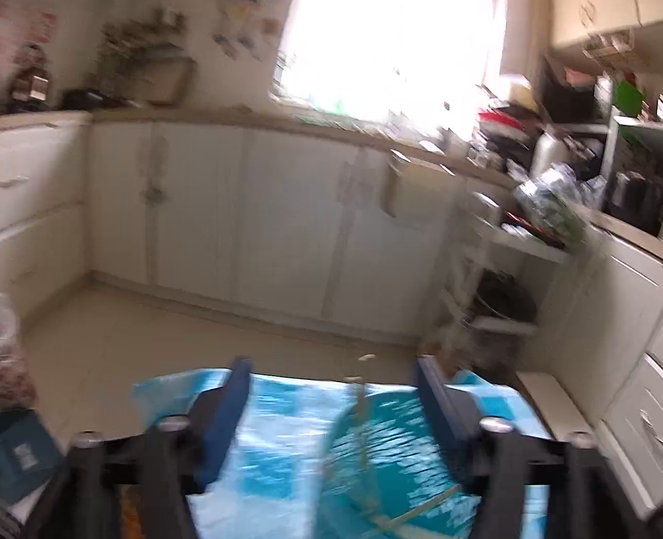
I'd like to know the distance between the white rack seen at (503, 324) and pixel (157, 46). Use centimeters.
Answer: Around 205.8 centimeters.
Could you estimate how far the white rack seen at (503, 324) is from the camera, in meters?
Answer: Around 0.934 meters.
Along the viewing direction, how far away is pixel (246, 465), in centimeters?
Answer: Around 27.2 centimeters.
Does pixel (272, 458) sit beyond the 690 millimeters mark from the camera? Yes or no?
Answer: No.
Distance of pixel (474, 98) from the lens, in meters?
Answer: Around 1.394 meters.
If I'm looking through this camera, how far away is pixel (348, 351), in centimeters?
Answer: Around 120.5 centimeters.
